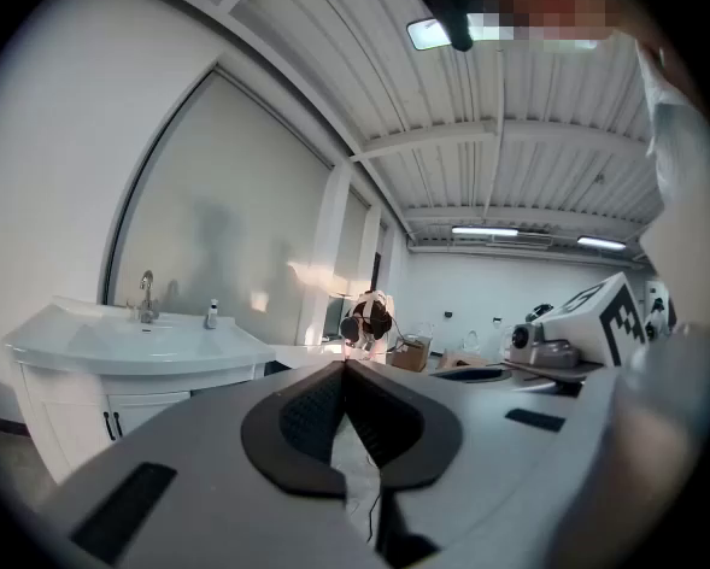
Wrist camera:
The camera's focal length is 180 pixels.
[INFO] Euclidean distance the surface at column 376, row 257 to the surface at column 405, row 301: 146.4cm.
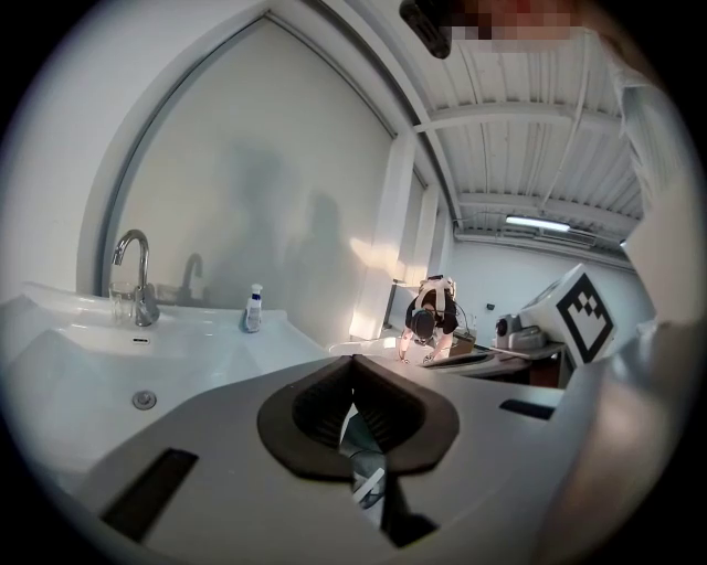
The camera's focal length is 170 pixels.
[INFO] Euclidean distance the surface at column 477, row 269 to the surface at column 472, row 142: 250.8cm.
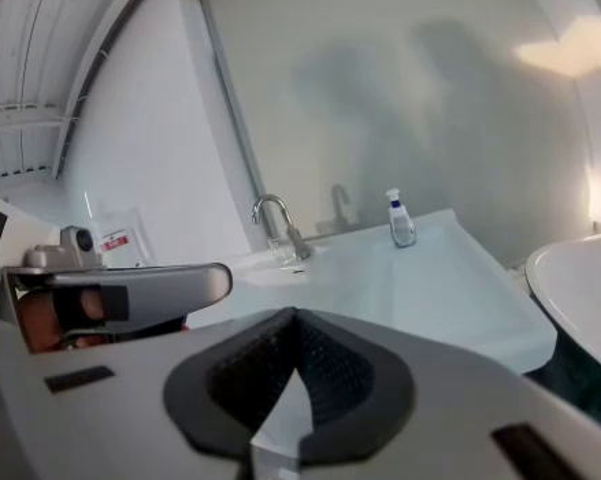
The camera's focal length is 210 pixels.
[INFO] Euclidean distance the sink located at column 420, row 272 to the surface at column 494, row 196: 49.6cm.
